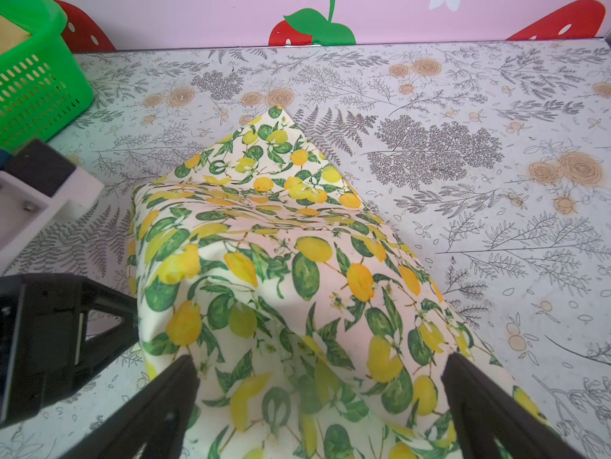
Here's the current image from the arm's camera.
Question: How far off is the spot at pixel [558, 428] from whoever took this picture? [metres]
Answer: 0.177

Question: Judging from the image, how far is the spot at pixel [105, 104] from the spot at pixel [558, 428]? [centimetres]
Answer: 60.8

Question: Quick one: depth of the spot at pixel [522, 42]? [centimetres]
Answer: 36.8

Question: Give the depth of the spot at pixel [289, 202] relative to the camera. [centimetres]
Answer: 26.0

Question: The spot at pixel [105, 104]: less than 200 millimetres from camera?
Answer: No

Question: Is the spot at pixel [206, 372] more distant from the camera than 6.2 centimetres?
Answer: Yes

